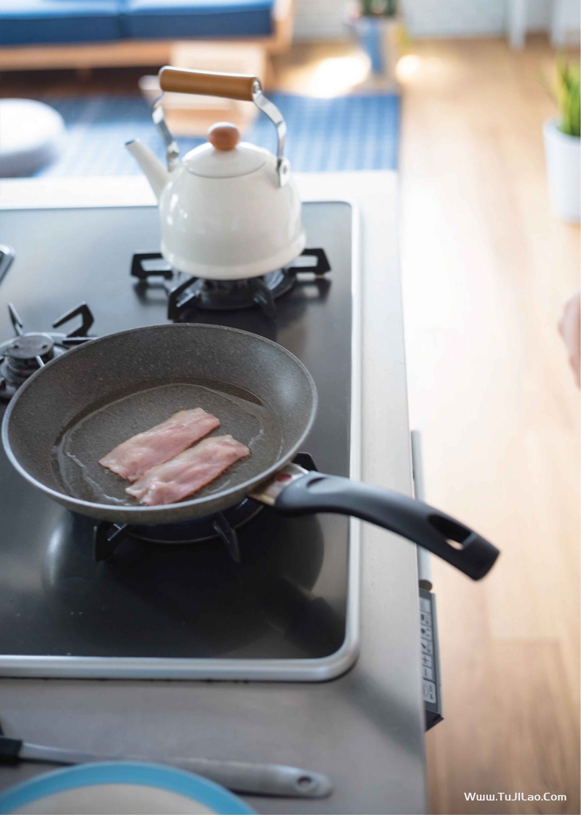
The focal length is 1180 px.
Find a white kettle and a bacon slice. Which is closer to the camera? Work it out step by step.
White kettle: at (222, 190), depth ≈ 118.3 cm
Bacon slice: at (187, 471), depth ≈ 98.4 cm
Compare the depths: 98.4 < 118.3
Closer to the camera: bacon slice
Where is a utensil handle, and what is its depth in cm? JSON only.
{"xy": [205, 768], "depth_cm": 82.5}
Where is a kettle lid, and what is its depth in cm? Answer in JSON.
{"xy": [224, 155], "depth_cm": 119.9}
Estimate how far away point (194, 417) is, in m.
1.045
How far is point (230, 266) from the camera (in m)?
1.205
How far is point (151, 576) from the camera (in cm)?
94.7
